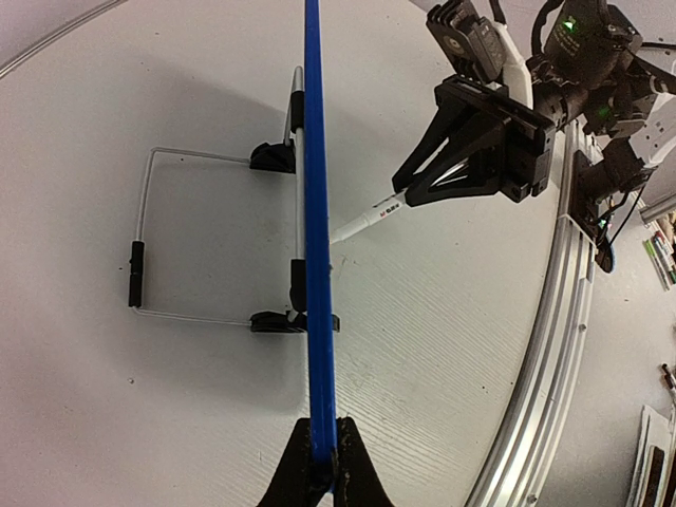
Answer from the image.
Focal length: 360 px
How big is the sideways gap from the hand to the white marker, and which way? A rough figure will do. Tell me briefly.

It comes to 42 mm to the right.

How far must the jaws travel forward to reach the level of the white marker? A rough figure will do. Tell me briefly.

Something like 166 mm.

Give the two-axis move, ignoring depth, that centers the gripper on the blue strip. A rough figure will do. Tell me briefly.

2 mm to the left and 37 mm up.

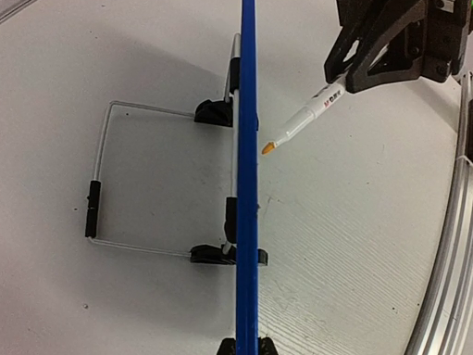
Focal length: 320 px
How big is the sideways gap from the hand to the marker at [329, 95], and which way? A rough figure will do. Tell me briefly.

It comes to 43 mm to the right.

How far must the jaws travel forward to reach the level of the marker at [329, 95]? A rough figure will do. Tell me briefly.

Something like 111 mm.

